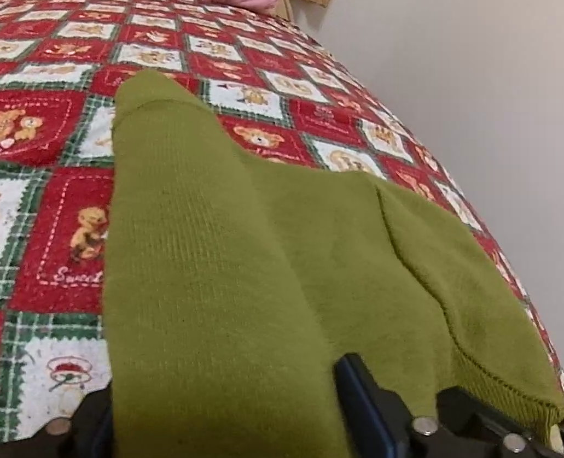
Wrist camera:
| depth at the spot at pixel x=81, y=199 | 14.6 centimeters |
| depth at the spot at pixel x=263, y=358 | 8.5 centimeters |
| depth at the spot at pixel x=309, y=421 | 7.8 centimeters |
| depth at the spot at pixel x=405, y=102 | 151.6 centimeters |
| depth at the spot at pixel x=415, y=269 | 19.1 centimeters |
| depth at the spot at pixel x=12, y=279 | 10.1 centimeters |
